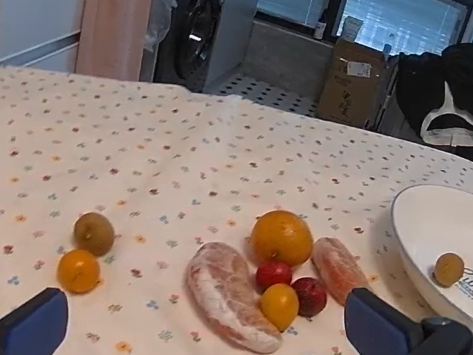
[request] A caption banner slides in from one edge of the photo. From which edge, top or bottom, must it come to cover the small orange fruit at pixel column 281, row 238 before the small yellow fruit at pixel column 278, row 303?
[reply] top
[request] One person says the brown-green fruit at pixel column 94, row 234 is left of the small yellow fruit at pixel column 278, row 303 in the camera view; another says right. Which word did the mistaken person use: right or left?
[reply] right
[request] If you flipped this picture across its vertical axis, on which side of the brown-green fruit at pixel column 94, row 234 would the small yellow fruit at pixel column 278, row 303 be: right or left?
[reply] left
